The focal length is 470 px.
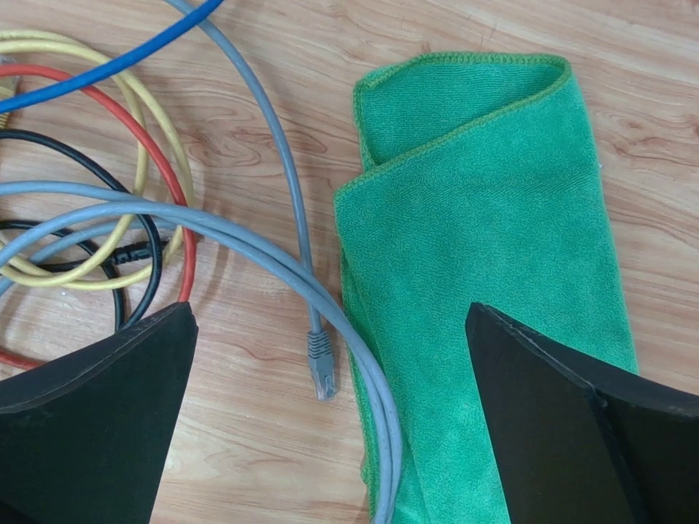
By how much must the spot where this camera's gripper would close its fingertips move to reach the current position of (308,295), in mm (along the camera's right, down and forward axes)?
(-16, 1, 99)

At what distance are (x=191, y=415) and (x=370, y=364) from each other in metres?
0.12

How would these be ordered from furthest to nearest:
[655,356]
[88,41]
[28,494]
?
[655,356] → [88,41] → [28,494]

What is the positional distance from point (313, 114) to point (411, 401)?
173 mm

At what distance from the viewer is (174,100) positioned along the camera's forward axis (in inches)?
10.19

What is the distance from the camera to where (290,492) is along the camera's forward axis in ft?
0.96

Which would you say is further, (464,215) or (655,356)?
(655,356)

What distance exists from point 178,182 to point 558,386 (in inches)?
8.71

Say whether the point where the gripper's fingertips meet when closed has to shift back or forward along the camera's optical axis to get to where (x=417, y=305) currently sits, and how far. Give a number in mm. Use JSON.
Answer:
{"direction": "forward", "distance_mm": 118}

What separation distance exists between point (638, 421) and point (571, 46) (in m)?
0.26

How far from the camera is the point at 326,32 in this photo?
0.26 m

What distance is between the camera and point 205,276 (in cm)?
27.2

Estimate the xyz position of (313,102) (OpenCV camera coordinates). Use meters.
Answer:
(-0.020, -0.089, 0.261)

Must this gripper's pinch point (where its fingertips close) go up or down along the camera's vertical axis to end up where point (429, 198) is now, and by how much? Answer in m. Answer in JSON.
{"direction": "up", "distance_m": 0.052}

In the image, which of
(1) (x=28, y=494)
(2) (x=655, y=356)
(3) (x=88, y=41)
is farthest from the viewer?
(2) (x=655, y=356)

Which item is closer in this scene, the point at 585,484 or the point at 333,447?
the point at 585,484

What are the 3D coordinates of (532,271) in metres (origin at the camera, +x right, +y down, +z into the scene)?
(0.103, 0.005, 0.269)

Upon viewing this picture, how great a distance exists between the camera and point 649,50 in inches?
10.41

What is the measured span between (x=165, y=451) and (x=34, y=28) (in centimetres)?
25.6

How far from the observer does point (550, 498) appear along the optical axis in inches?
3.70

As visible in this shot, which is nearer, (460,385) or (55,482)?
(55,482)

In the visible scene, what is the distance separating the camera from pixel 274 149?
265 millimetres

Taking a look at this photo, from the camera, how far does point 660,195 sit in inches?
10.86

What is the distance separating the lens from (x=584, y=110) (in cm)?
25.9

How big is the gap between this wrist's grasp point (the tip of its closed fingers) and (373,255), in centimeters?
11.6

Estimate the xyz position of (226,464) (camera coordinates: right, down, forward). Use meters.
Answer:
(-0.076, 0.126, 0.288)
